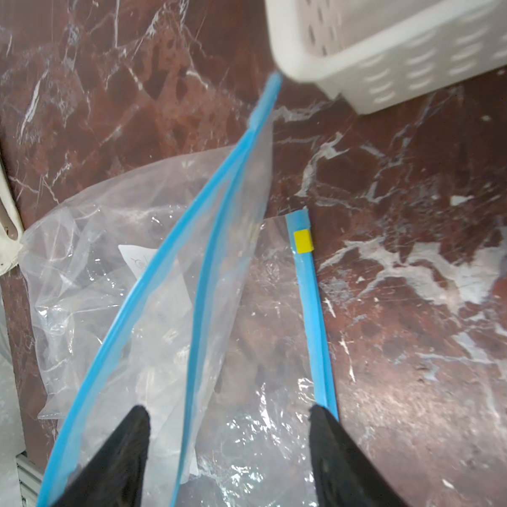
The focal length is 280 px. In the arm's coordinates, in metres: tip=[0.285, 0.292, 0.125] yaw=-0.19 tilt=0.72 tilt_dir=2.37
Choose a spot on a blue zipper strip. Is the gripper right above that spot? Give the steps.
Blue zipper strip: pixel (299, 217)
Spot straight below the gripper: (330, 325)
Error right in the picture ~ -0.020 m
Error up in the picture ~ 0.065 m
Picture right, in the arm's axes = (cos(yaw), sin(yaw)) = (cos(-0.19), sin(-0.19)) = (0.982, -0.189)
Picture up, in the arm's axes = (-sin(yaw), cos(yaw)) = (0.189, 0.982)
Move = error right * picture right + error up * picture up = -0.020 * (0.982, -0.189) + 0.065 * (0.189, 0.982) = (-0.007, 0.068) m
Target = tip + move = (0.285, 0.292) + (-0.007, 0.068) = (0.278, 0.360) m
Distance to move = sqrt((-0.007)**2 + 0.068**2) = 0.068 m
Lined up (within 0.02 m)? 0.068 >= 0.02, so no
